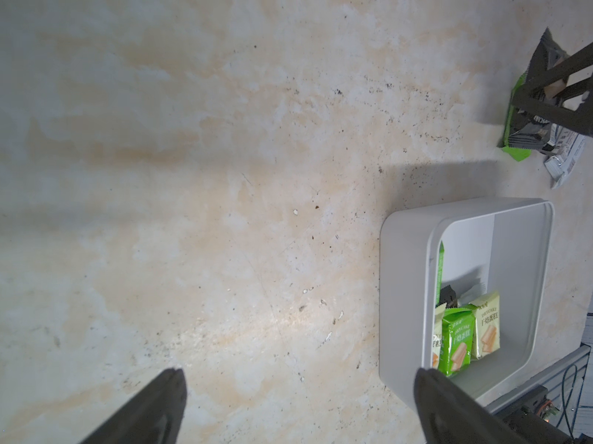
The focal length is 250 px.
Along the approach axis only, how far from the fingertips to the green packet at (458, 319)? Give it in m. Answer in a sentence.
The approach-axis offset between the TCP and the green packet at (458, 319) is 0.13 meters.

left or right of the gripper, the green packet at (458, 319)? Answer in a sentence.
From the hand's current position, the green packet at (458, 319) is to the right.

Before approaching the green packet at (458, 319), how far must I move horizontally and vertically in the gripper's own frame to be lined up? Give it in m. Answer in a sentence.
In the gripper's frame, pointing the fingers straight at the green packet at (458, 319) calls for a shift of 0.18 meters right and 0.11 meters down.

